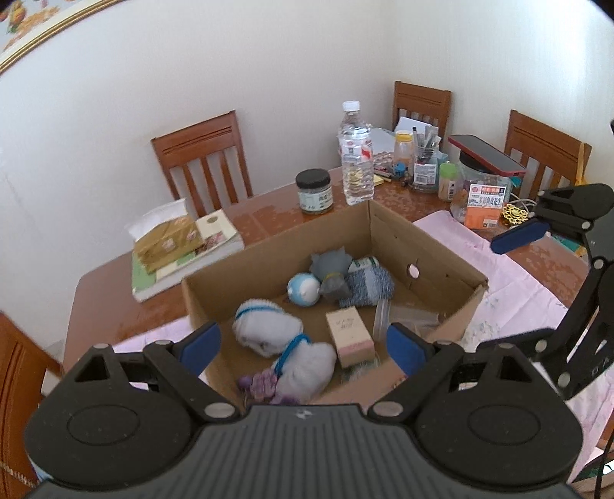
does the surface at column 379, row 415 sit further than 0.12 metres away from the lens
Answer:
no
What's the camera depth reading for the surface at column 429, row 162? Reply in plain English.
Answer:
It's roughly 0.556 metres from the lens.
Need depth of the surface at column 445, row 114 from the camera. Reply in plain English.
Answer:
The depth is 1.103 metres.
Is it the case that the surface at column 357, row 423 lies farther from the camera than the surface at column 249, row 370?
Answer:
no
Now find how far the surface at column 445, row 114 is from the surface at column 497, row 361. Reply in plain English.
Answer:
Around 1.387 metres, point to point.
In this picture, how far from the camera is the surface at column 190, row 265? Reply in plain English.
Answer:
Looks like 0.493 metres.
